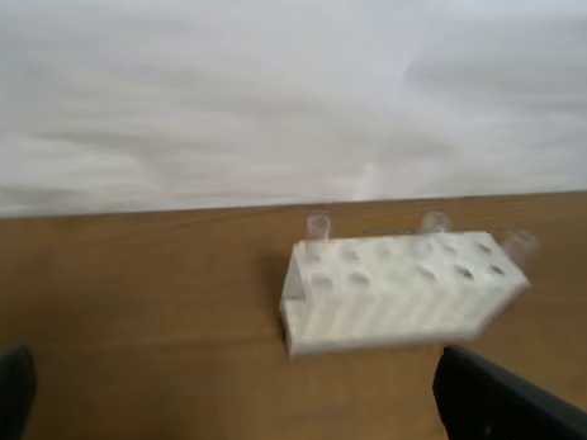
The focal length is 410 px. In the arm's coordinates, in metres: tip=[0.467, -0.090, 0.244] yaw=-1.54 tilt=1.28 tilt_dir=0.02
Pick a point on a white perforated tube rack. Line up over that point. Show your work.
White perforated tube rack: pixel (406, 288)
Where the gripper would land: below the image
Offset right in the image ≈ 0.142 m
Offset up in the image ≈ 0.162 m
Image right, in the arm's axes = (cos(yaw), sin(yaw)) = (cos(-1.54), sin(-1.54)) = (0.031, -1.000)
Image up, in the arm's axes = (-sin(yaw), cos(yaw)) = (1.000, 0.031)
Move = offset right * image right + offset up * image up = 0.142 * (0.031, -1.000) + 0.162 * (1.000, 0.031) = (0.166, -0.137) m
Target = tip + move = (0.467, -0.090) + (0.166, -0.137) = (0.633, -0.227) m
Length of the move = sqrt(0.166^2 + (-0.137)^2) = 0.215 m
Lined up before the move (within 0.02 m)? 0.215 >= 0.02, so no
